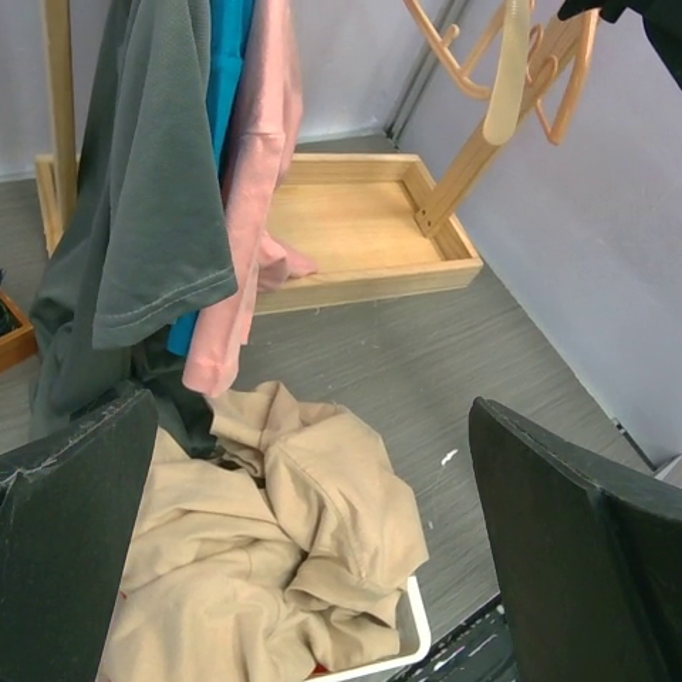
Prompt: Tell the distance of the fingers tips to the pink shirt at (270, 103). No need to be exact. Answer in a sentence.
Response: The pink shirt lies roughly 20 cm from the fingertips.

